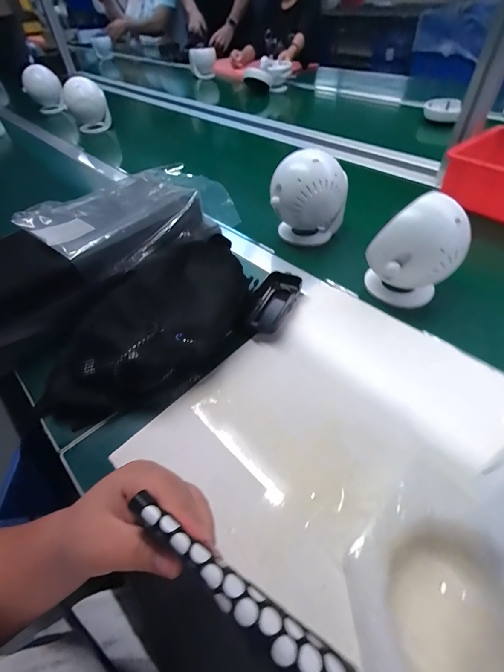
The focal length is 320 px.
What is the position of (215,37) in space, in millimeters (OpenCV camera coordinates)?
(-185, -1502, 1603)

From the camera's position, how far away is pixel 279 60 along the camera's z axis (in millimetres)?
1152

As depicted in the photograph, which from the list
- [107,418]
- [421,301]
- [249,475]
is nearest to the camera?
[249,475]

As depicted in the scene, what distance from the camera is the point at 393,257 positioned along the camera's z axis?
382 mm

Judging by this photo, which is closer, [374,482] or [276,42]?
[374,482]

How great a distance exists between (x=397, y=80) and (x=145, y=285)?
8.114 ft

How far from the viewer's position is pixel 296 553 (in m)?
0.251

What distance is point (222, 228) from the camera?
507mm

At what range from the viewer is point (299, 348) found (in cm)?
39.9

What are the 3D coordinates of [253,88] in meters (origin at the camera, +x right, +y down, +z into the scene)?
(0.005, -0.907, 1.170)

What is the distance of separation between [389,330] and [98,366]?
0.349 meters

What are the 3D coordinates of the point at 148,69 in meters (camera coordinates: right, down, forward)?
(-0.598, -1.543, 1.844)

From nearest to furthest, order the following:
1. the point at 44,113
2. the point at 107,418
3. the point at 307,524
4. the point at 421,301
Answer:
the point at 307,524 → the point at 107,418 → the point at 421,301 → the point at 44,113

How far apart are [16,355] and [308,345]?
0.356 metres

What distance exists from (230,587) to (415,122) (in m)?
1.325

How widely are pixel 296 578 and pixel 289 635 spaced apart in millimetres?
107

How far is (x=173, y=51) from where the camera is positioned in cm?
181.1

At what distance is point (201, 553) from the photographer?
0.162 m

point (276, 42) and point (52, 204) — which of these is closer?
point (52, 204)

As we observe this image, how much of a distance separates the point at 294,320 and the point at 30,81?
4.307 feet

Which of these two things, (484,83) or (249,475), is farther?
(484,83)

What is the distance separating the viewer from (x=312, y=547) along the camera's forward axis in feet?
0.827

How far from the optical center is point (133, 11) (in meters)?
2.013
